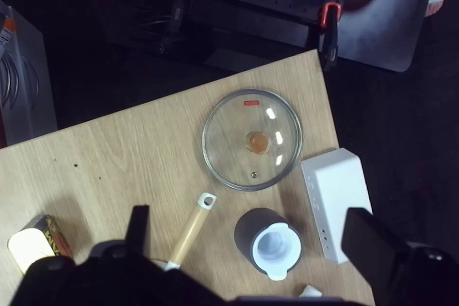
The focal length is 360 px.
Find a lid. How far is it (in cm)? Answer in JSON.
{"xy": [253, 127], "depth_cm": 61.3}
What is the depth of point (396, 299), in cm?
8.7
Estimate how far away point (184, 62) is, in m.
1.338
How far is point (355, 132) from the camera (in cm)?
147.4
